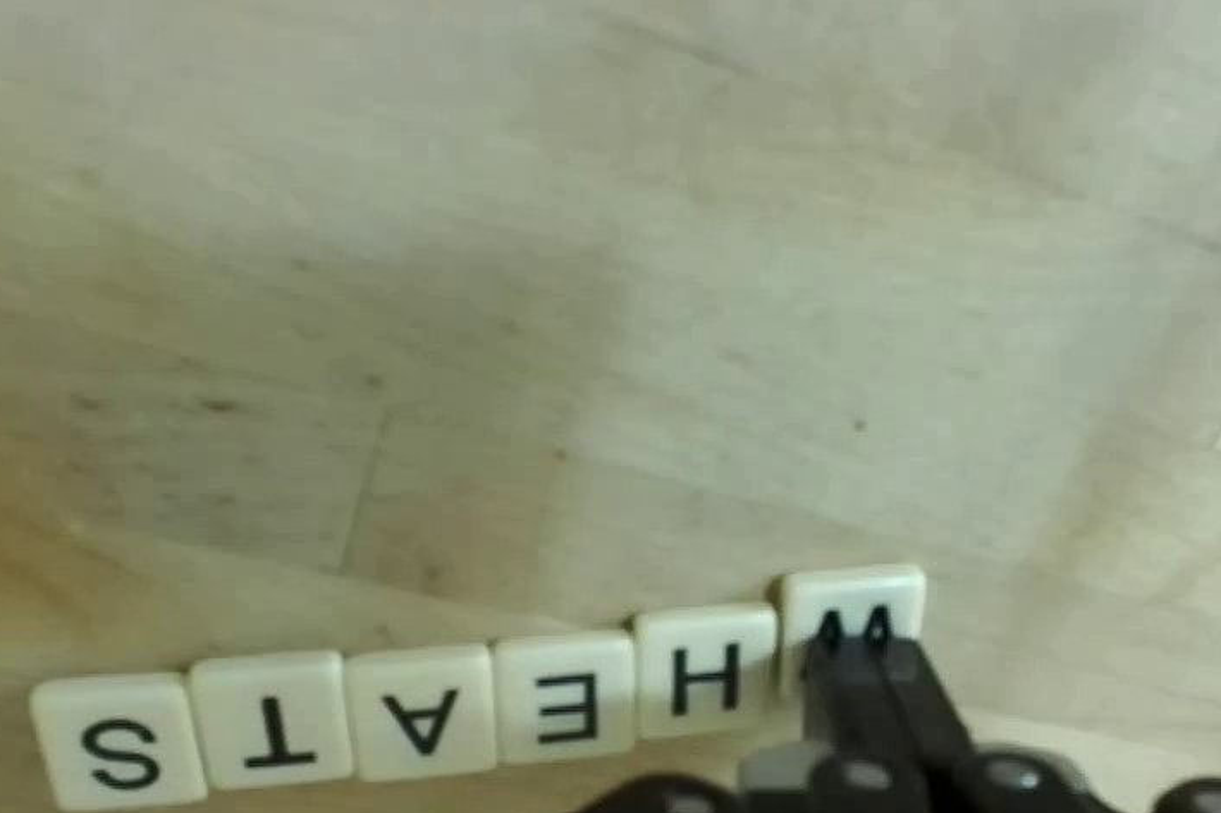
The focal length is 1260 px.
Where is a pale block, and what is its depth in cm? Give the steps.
Pixel: (418, 690)
Opposite edges: (350, 719), (494, 707)
Size in the image = √((494 - 350)² + (719 - 707)²) = 144 px
True size ≈ 1.9 cm
Depth = focal length × true size / size in the image = 1260 × 1.9 / 144 = 16.6 cm
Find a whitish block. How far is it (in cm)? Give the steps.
Pixel: (119, 750)
Opposite edges: (42, 748), (194, 734)
Size in the image = √((194 - 42)² + (748 - 734)²) = 153 px
True size ≈ 1.8 cm
Depth = focal length × true size / size in the image = 1260 × 1.8 / 153 = 14.8 cm
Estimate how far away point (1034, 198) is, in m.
0.143
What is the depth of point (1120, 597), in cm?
17.7
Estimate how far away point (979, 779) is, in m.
0.127
